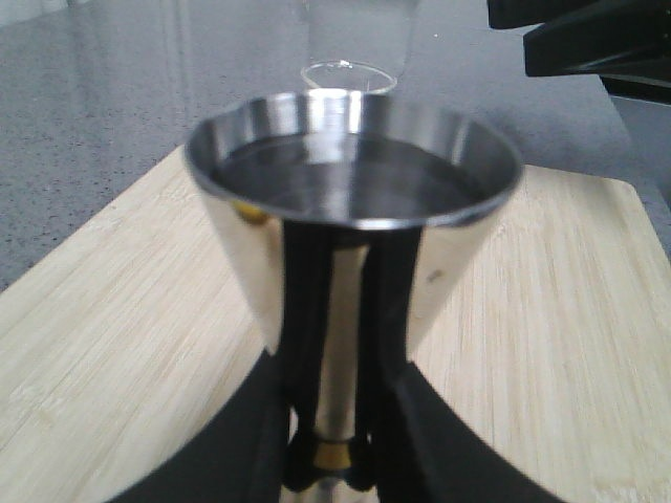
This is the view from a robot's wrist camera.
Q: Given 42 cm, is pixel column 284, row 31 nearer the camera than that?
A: No.
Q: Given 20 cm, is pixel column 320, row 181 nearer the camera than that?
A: Yes.
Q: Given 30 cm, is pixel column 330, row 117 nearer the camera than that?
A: Yes.
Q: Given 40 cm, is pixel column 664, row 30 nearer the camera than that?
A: Yes.
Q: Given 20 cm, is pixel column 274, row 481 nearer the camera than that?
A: Yes.
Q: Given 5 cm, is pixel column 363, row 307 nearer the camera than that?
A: No.
